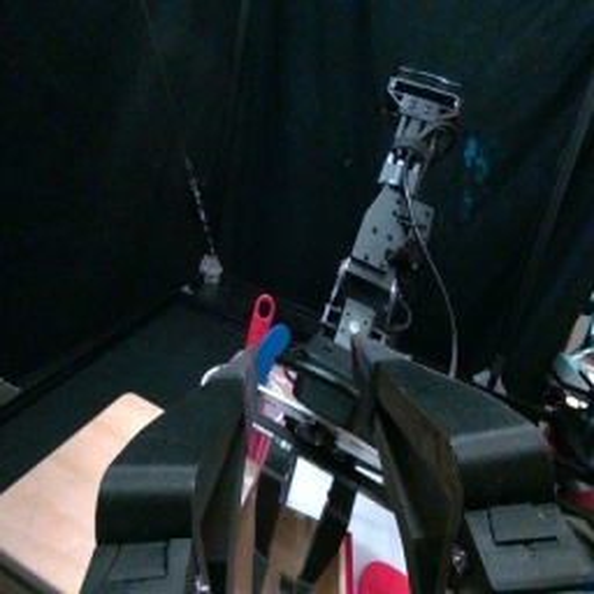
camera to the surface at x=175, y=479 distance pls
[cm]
6.1 cm.
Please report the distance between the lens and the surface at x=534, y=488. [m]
0.060 m.
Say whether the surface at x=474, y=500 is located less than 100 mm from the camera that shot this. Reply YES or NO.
YES.
